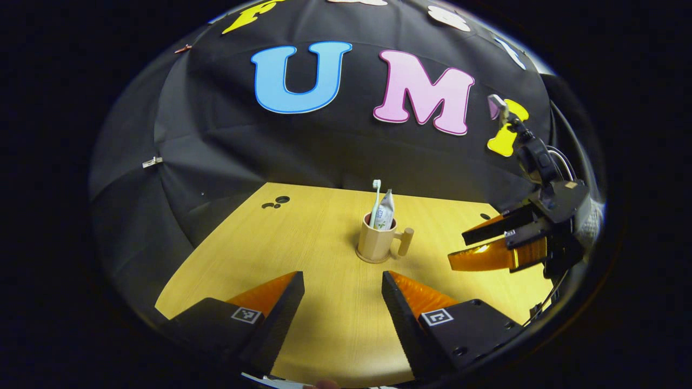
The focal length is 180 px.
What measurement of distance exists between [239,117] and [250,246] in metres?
0.51

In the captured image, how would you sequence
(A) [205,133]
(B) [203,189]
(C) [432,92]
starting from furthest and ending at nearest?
(B) [203,189] > (A) [205,133] > (C) [432,92]

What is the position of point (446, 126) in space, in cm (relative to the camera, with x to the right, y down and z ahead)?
(35.6, -29.3, 48.7)

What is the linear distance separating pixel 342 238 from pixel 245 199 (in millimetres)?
505

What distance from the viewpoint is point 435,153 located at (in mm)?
559

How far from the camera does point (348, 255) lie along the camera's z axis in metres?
0.40

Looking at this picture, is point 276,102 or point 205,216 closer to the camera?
point 276,102

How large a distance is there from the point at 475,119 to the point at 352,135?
0.49m

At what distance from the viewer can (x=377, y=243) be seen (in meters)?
0.36

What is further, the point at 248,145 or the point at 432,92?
the point at 248,145

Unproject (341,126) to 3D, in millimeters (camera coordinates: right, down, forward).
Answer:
(-13, -274, 522)

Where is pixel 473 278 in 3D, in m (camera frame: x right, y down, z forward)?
(0.344, 0.240, 0.322)

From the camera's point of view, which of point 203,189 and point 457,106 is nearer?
point 457,106

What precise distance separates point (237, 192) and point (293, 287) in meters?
0.71

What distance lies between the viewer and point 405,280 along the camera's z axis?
121 mm

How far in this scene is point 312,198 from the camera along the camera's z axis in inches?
24.98

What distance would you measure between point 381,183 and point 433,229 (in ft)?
0.94

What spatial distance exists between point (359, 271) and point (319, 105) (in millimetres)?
547

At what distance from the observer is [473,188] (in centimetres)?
64.4

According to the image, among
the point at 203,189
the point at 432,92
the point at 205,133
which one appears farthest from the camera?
the point at 203,189

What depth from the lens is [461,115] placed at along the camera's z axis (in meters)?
0.45

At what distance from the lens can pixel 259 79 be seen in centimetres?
38.7

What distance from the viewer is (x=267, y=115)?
1.610ft
